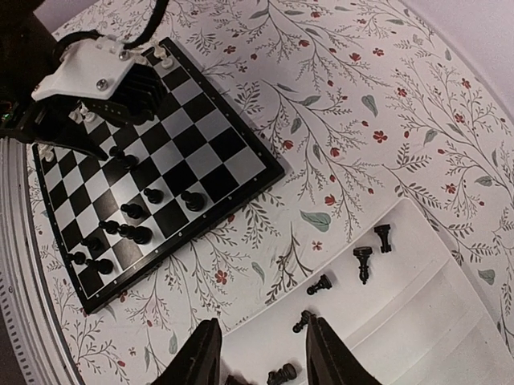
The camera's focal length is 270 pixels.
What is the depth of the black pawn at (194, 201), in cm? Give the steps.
Actual size: about 2.3 cm
Endpoints: (182, 200), (205, 203)
Apparent size = sqrt((205 - 182)^2 + (203 - 200)^2) = 23 px
Distance from the camera = focal length * actual size / apparent size = 270 * 2.3 / 23 = 27.0 cm
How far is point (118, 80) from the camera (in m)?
0.14
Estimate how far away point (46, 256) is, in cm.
29.4
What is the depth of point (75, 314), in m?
0.27
